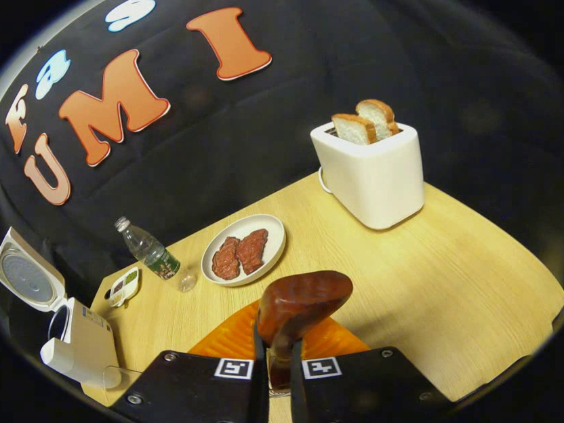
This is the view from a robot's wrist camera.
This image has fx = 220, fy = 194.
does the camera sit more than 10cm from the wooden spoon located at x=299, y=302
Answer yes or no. No.
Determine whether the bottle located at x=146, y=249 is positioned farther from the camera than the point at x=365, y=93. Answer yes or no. No.
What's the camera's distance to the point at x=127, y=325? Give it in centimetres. 38.6
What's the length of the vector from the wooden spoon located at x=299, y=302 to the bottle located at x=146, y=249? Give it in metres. 0.405
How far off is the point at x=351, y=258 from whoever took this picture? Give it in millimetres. 332
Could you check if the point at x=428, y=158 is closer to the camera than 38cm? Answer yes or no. No.
